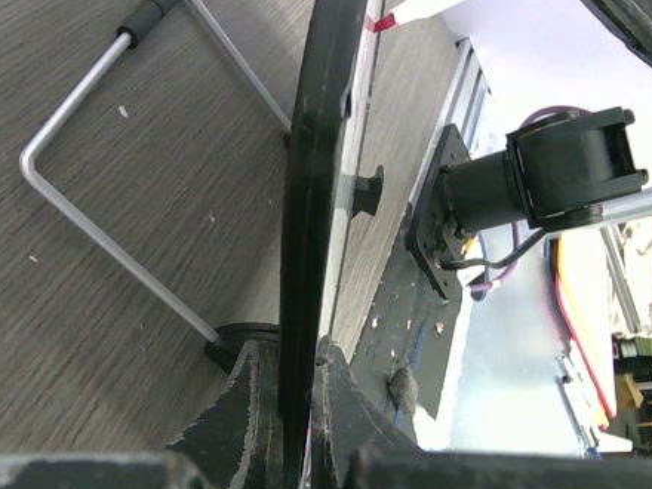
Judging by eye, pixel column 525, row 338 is 670 mm from the camera.
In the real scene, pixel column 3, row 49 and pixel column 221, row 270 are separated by 124 mm, point to point.
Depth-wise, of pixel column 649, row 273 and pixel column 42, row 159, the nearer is pixel column 42, row 159.
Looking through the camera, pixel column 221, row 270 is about 273 mm away.
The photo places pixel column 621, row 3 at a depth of 183 mm.
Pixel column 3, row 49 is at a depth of 205 mm.
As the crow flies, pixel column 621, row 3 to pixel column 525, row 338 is 537 mm.
